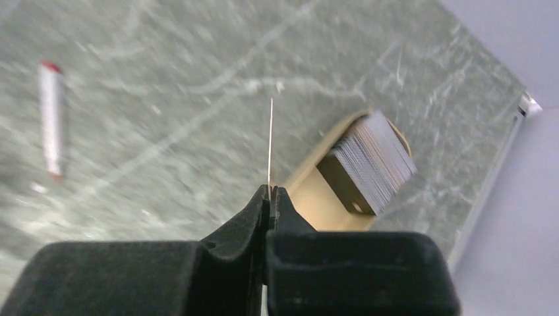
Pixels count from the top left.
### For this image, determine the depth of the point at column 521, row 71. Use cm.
44.7 cm

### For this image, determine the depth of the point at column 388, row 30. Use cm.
38.9 cm

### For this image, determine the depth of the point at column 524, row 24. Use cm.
38.3 cm

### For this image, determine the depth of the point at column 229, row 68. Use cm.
32.6 cm

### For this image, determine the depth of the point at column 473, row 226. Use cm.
43.7 cm

